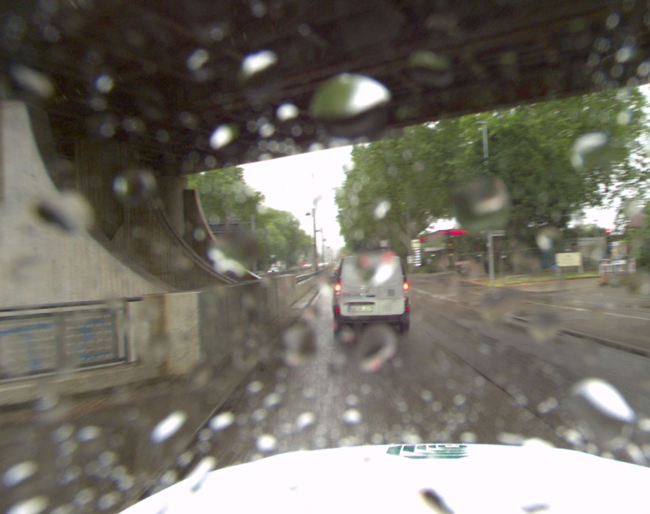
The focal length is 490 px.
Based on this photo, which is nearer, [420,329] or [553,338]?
[553,338]

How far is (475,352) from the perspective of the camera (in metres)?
8.10

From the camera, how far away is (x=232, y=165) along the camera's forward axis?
750 inches

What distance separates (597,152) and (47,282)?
1358 inches

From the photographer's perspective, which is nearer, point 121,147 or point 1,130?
point 1,130

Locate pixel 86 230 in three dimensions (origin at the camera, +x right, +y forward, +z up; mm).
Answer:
(-3826, 9151, 440)

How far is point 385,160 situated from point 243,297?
109ft

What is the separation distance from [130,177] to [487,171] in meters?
22.1

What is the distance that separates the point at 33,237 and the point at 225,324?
3666 millimetres

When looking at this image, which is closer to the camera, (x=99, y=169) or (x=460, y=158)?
(x=99, y=169)

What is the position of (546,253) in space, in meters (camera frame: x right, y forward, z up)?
(22.94, 47.37, 0.38)

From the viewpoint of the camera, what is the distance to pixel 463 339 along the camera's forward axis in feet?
32.5

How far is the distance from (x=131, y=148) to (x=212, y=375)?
9.21m

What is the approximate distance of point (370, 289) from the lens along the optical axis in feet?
34.3

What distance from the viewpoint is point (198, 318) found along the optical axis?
6519mm

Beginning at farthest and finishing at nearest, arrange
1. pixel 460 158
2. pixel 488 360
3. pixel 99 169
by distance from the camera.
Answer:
pixel 460 158
pixel 99 169
pixel 488 360

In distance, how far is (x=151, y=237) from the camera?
13592mm

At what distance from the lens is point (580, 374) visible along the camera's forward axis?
607 centimetres

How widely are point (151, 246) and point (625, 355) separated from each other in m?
11.2

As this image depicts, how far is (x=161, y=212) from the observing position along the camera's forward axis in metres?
14.3

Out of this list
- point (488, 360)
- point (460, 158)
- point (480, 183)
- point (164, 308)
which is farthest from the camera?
point (460, 158)

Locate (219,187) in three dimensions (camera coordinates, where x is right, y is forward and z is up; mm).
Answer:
(-11965, 63387, 8320)

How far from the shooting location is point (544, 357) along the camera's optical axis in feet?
24.1
